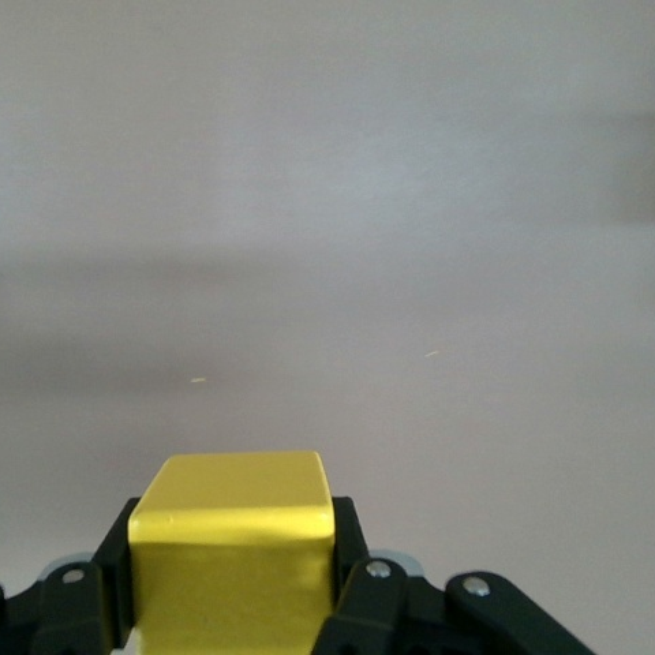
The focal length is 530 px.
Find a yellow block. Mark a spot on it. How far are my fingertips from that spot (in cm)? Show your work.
Where the fingertips would meet: pixel (240, 522), depth ≈ 16.4 cm
Yellow block: pixel (231, 531), depth ≈ 12.5 cm
Ahead = object depth - fingertip depth = 12.5 - 16.4 = -3.9 cm
Right of the fingertips ≈ 0.0 cm
Down from the fingertips ≈ -1.2 cm
Total distance = √(ahead² + right² + down²) = √((-3.9)² + 0.0² + (-1.2)²) = 4.1 cm
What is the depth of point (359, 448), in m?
0.570
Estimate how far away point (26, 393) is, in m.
0.569
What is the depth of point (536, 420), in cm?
55.8
